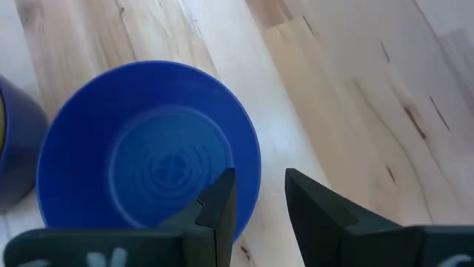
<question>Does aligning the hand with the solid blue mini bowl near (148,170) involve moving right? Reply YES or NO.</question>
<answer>NO.</answer>
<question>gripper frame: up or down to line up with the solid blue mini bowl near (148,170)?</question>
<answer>Down.</answer>
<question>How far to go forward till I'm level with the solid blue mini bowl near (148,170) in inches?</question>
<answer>2.2 inches.</answer>
